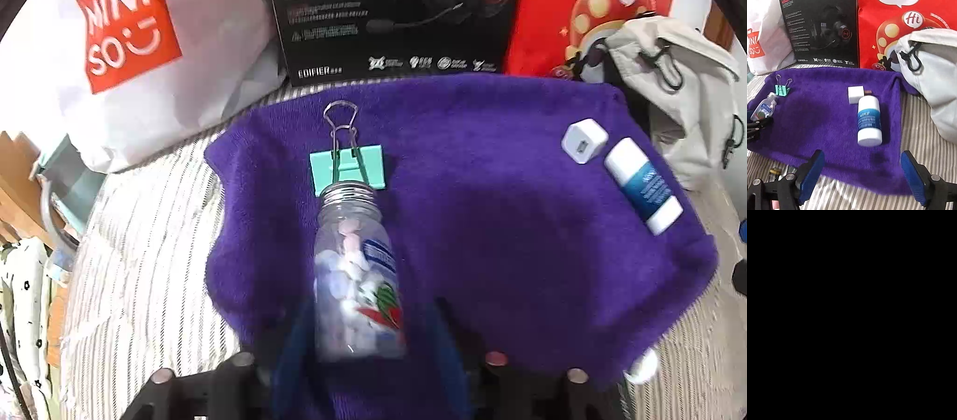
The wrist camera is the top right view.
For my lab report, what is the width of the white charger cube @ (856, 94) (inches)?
1.1 in
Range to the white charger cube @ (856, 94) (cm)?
22.2 cm
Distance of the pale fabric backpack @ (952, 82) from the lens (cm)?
13.8 cm
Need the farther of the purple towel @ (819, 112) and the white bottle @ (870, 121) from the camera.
the purple towel
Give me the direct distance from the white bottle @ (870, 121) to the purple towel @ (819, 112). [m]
0.108 m
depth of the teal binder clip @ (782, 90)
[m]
0.254 m
